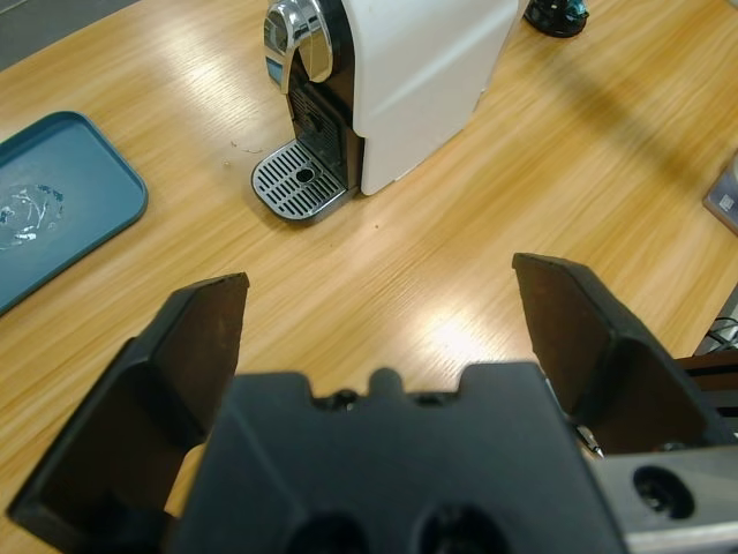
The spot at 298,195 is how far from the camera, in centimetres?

About 35.8 cm.

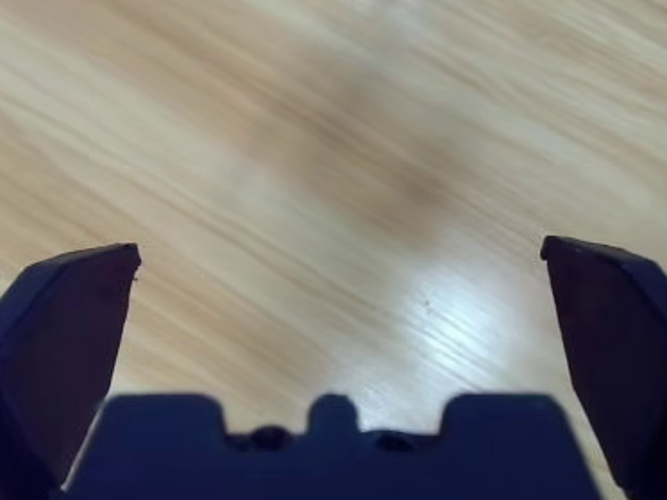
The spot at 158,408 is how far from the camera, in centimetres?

About 6.1 cm.

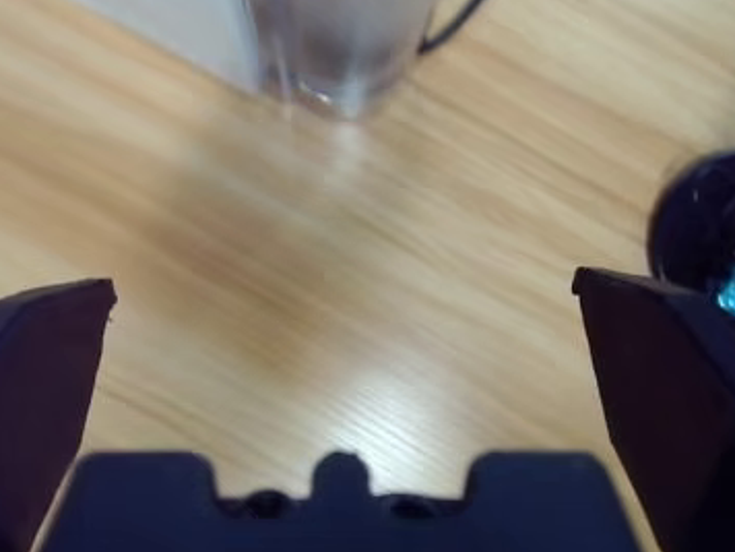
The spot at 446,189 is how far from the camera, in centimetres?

About 34.8 cm.

